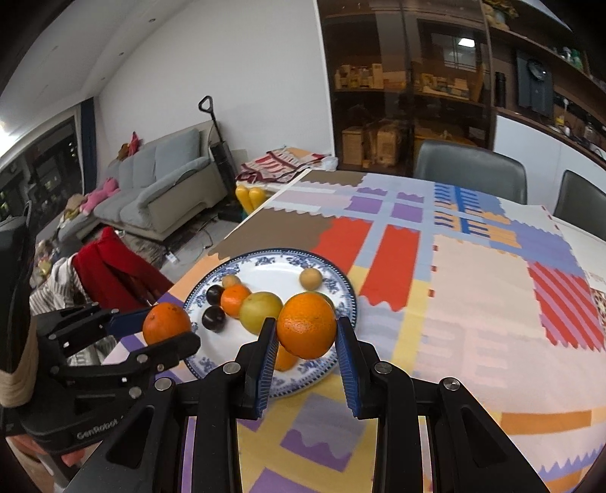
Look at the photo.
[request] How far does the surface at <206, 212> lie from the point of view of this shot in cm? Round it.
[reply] 215 centimetres
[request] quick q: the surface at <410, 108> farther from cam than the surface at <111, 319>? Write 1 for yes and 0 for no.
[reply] 1
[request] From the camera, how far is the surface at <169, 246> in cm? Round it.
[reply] 179 centimetres
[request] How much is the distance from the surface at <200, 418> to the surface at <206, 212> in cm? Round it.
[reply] 237 centimetres
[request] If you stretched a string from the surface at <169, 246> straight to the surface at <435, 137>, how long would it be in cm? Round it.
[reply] 211 centimetres
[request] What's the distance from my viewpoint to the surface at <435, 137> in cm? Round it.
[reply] 96 centimetres
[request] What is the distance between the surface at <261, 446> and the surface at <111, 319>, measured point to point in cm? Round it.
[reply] 16 centimetres
